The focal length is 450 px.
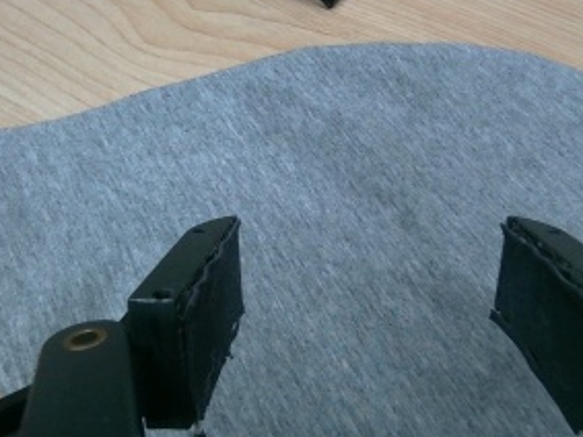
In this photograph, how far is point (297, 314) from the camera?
12.6cm

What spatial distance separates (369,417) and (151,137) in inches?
4.38

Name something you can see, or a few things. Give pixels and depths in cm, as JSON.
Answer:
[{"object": "grey hat", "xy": [361, 167], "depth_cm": 14.2}]

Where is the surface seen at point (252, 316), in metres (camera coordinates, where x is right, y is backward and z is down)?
(-0.011, -0.127, 0.027)

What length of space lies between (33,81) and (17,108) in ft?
0.04

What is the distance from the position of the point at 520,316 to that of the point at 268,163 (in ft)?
0.29

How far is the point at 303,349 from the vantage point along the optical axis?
12.2cm

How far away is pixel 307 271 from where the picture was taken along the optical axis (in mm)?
131

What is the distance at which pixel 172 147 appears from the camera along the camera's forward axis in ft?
0.50

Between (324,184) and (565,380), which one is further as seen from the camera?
(324,184)

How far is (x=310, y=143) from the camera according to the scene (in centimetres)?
14.7

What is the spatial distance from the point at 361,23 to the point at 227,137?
0.07 metres

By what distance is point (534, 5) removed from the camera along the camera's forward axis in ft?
0.57

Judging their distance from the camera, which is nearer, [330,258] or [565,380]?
[565,380]

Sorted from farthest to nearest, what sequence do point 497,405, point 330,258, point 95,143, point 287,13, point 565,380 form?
1. point 287,13
2. point 95,143
3. point 330,258
4. point 497,405
5. point 565,380

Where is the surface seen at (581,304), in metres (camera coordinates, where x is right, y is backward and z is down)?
(0.046, -0.066, 0.014)

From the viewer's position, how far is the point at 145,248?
0.453 feet

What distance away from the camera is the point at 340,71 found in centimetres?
15.6
